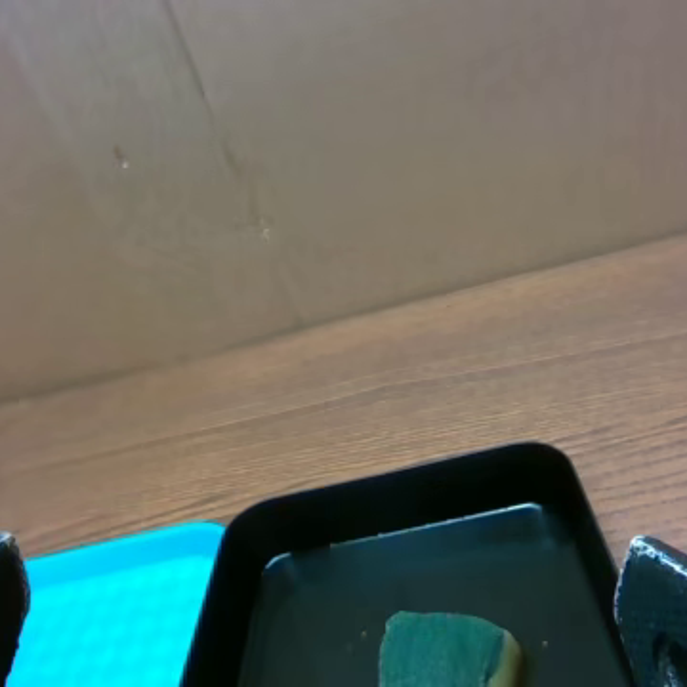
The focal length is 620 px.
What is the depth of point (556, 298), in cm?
53.8
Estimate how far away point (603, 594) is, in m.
0.261
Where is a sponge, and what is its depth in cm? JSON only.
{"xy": [449, 647], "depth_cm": 24.4}
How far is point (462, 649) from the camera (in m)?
0.242
